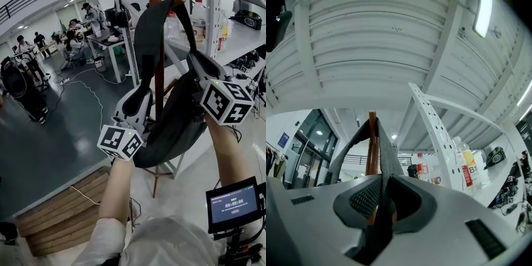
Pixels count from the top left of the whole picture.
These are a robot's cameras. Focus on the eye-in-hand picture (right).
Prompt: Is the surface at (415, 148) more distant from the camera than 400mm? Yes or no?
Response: Yes

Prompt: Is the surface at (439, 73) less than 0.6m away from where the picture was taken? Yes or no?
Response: No

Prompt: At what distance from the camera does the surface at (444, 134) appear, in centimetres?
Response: Maybe 21.1cm.

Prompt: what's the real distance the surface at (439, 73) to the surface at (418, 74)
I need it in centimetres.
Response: ~32.9cm

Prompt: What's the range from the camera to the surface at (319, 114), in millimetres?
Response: Close to 2716mm.

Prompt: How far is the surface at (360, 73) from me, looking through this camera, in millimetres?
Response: Somewhere near 940mm.

